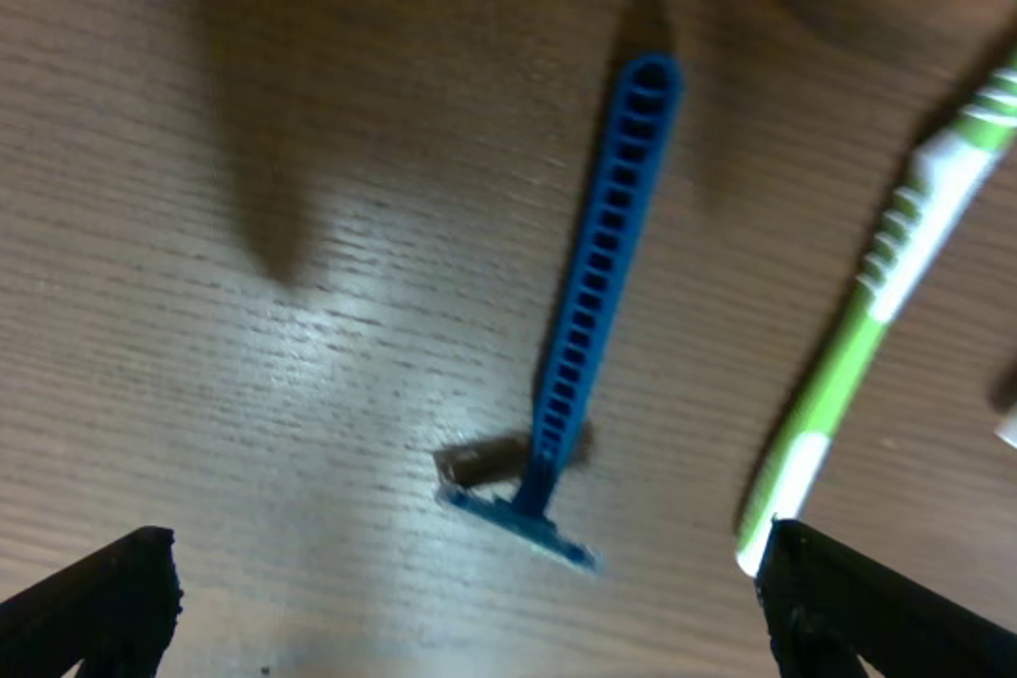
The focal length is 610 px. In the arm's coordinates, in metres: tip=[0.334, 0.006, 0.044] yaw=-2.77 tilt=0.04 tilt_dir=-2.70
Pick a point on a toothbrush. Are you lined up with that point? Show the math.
Toothbrush: pixel (955, 159)
Where the gripper would land: (444, 374)
Gap right in the picture ≈ 0.099 m
Gap up in the picture ≈ 0.053 m
Picture right, in the arm's axes = (cos(yaw), sin(yaw)) = (cos(-2.77), sin(-2.77)) = (-0.932, -0.363)
Picture up, in the arm's axes = (-sin(yaw), cos(yaw)) = (0.363, -0.932)
Move = gap right × picture right + gap up × picture up = 0.099 × (-0.932, -0.363) + 0.053 × (0.363, -0.932) = (-0.073, -0.085) m
Target = tip + move = (0.334, 0.006) + (-0.073, -0.085) = (0.261, -0.079) m
Length of the move = √((-0.073)² + (-0.085)²) = 0.112 m
Lined up (within 0.02 m)? 0.112 ≥ 0.02, so no
